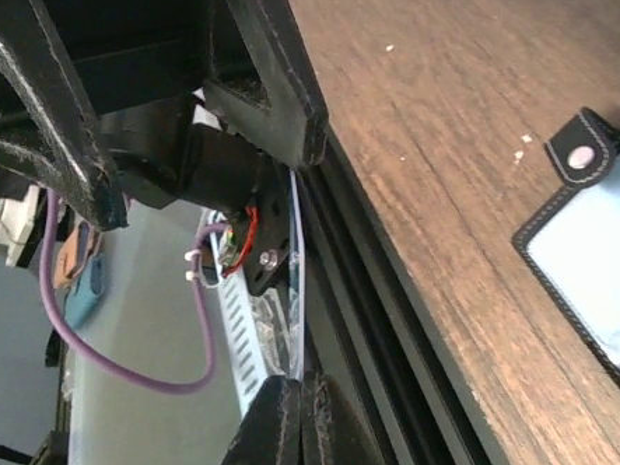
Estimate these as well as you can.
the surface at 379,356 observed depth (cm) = 29.9
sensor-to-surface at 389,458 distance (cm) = 27.0
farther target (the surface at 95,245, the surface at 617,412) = surface at 95,245
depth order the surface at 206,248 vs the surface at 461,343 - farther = surface at 206,248
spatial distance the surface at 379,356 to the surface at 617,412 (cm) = 12.3
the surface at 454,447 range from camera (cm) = 24.7
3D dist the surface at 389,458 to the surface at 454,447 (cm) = 3.7
